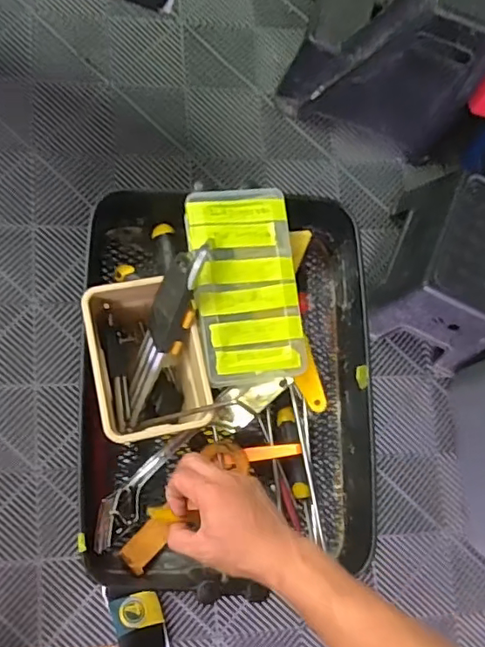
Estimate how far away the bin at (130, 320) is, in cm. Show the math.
Edges: (134, 279), (163, 437)
Physical size: about 17.6 cm
Apparent size = sqrt((163 - 134)^2 + (437 - 279)^2) = 161 px
Focal length: about 560 px
Distance = focal length * physical size / apparent size = 560 * 17.6 / 161 = 61.2 cm
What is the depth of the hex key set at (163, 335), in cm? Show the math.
Edges: (187, 252), (134, 428)
Physical size: about 19.3 cm
Apparent size = sqrt((187 - 134)^2 + (428 - 252)^2) = 184 px
Distance = focal length * physical size / apparent size = 560 * 19.3 / 184 = 58.7 cm
